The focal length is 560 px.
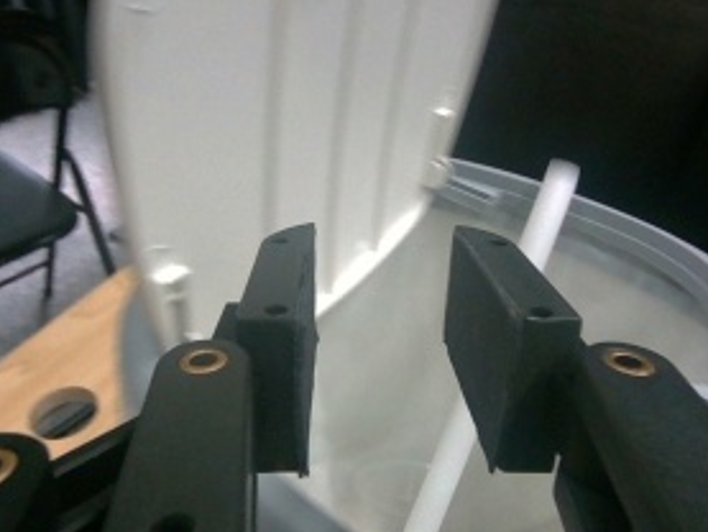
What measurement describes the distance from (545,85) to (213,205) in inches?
42.96

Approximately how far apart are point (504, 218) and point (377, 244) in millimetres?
62

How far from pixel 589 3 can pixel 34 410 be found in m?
1.059

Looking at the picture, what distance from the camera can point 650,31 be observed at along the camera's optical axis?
3.210 feet

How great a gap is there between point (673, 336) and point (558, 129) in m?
0.987

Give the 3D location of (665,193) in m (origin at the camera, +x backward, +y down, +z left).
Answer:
(-1.093, -0.142, -0.604)

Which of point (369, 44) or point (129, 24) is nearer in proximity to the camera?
point (129, 24)

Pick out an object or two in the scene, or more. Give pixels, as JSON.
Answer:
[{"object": "rod", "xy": [550, 213]}]

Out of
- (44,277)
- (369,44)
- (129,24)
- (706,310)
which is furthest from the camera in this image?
(44,277)

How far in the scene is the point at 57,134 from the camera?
913mm

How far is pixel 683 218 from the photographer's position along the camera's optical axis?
1.105 m

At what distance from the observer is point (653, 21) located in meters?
0.970

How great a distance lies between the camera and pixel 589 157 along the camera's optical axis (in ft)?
3.664

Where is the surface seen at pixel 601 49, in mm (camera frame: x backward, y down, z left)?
(-1022, -396, -453)

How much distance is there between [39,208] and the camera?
0.902 m

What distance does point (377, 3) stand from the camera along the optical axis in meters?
0.159

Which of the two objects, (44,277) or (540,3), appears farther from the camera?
(44,277)

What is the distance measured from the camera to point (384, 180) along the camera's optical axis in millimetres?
216
